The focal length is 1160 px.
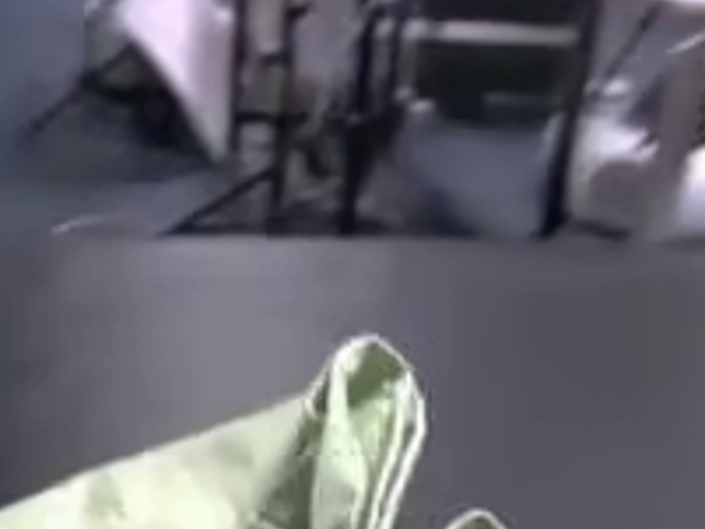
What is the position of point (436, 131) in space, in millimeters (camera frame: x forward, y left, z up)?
(3881, -275, 431)

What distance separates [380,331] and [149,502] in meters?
0.220

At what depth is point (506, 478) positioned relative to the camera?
0.450 meters

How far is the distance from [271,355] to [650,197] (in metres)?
1.519

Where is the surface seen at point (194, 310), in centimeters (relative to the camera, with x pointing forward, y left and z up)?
(55.8, 7.7, -2.3)

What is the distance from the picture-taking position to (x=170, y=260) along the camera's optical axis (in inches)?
23.89

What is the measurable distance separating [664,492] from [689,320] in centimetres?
17.4

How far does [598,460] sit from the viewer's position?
0.472 m

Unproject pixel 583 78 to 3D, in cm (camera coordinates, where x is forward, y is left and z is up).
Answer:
(252.5, -49.3, 39.1)

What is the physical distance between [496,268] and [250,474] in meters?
0.313

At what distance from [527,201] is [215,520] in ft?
9.869

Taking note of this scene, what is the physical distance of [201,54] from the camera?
3.423 meters

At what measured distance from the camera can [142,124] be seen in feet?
11.854

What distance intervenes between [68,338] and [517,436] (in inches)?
8.04

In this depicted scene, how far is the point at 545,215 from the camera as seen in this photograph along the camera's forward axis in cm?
265.3

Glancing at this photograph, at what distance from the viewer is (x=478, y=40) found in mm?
4144

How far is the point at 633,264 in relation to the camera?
67.4cm

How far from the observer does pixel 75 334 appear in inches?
20.54
